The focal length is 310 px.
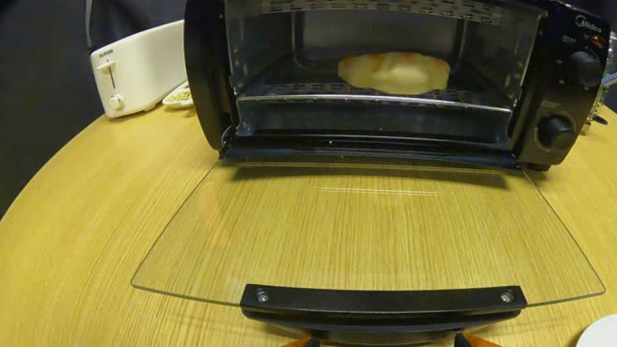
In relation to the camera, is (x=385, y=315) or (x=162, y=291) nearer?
(x=385, y=315)

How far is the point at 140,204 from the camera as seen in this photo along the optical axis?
0.829 ft

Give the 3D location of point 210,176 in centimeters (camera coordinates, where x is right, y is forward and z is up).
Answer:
(-9.3, 27.3, 0.0)

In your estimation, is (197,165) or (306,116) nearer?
(306,116)

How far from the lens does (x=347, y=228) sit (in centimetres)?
20.0

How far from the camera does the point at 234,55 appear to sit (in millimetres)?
233

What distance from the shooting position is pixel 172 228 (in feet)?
0.727

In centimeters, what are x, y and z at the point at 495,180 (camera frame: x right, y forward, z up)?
(16.1, 22.6, -0.3)

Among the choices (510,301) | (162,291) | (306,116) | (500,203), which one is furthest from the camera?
(306,116)

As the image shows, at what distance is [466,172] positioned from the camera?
237mm

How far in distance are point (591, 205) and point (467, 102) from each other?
162mm

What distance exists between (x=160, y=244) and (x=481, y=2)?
0.318 metres

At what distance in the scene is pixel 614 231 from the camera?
151 millimetres

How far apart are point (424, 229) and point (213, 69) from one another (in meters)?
0.213

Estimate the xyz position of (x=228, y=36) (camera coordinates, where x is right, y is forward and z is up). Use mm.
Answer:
(-73, 216, 125)

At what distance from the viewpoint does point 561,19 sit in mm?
133

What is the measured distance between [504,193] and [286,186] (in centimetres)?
18.3

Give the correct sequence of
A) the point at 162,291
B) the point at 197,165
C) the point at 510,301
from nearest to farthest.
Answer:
the point at 510,301 < the point at 162,291 < the point at 197,165

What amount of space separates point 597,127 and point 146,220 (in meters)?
0.621

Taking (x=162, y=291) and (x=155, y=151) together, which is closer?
(x=162, y=291)

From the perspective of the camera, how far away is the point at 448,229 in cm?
18.6

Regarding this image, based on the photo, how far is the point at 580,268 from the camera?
0.134 meters

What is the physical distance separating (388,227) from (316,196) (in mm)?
64
